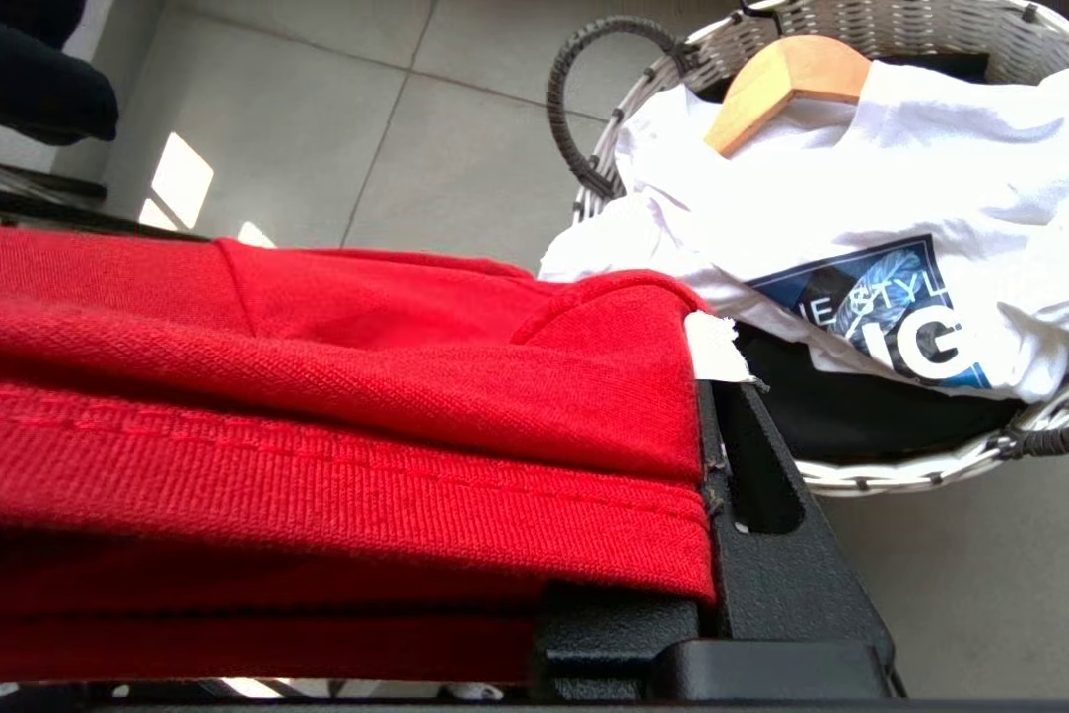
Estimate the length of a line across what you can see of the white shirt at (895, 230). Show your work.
Physical size ~ 20.4 cm
Endpoints: (890, 66), (901, 379)
Size in pixels = sqrt((901 - 890)**2 + (379 - 66)**2) = 313 px
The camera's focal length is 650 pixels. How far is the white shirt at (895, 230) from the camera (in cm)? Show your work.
Depth = focal length * physical size / size in pixels = 650 * 20.4 / 313 = 42.4 cm
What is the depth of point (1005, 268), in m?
0.381
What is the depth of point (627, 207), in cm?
48.0
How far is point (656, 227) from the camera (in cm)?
46.7
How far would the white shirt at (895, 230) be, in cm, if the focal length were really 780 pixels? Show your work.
Depth = focal length * physical size / size in pixels = 780 * 20.4 / 313 = 50.8 cm
